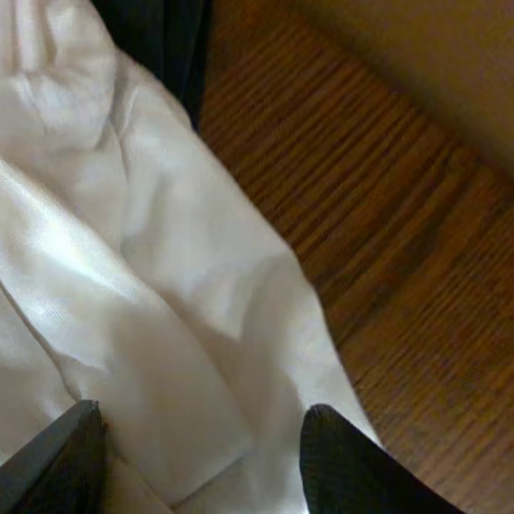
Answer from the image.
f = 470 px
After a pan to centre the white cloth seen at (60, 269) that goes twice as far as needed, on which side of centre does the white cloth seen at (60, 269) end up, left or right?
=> right
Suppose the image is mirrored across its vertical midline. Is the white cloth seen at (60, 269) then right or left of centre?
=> right
